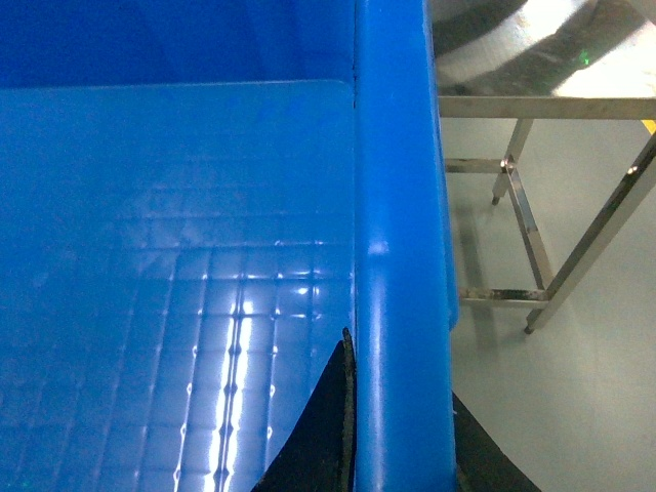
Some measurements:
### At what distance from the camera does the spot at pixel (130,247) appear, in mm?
252 mm.

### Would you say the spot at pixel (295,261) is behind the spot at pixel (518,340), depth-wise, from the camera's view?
No.

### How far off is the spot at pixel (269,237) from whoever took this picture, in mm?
251 mm.

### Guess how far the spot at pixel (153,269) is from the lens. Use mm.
247 mm.

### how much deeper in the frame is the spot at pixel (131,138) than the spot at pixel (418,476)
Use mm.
217 mm.

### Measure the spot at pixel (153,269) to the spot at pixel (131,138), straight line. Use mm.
99 mm.

